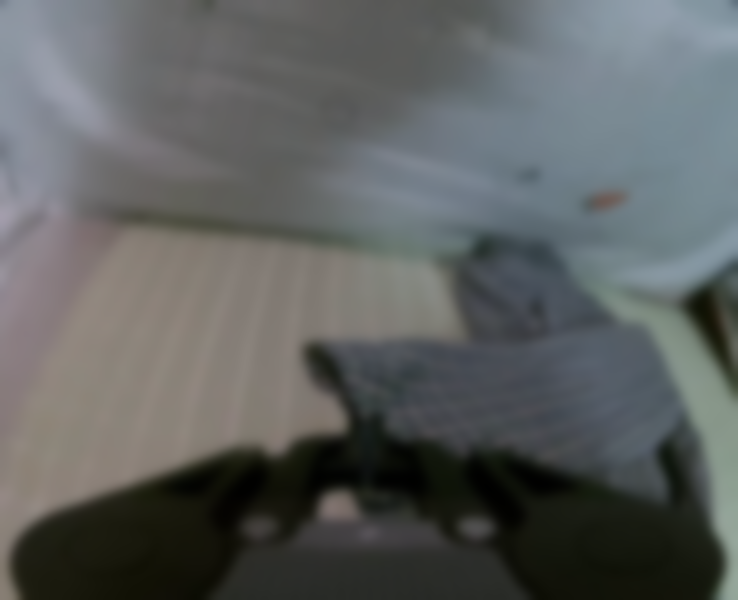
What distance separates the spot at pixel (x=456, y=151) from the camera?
roughly 34.4 cm
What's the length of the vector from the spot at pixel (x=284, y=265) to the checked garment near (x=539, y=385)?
roughly 29.1 cm
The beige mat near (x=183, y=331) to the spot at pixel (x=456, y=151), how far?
roughly 31.8 cm
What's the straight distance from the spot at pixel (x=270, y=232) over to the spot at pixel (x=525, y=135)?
roughly 31.1 cm
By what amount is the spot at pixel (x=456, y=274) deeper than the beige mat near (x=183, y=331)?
roughly 13.8 cm
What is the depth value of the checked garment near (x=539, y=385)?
roughly 29.0 cm
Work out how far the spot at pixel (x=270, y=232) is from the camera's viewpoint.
roughly 42.3 cm
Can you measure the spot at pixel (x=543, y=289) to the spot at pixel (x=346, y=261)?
roughly 24.3 cm
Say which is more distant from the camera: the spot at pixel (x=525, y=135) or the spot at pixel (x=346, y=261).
the spot at pixel (x=346, y=261)
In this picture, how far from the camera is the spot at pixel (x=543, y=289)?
roughly 40.6 cm
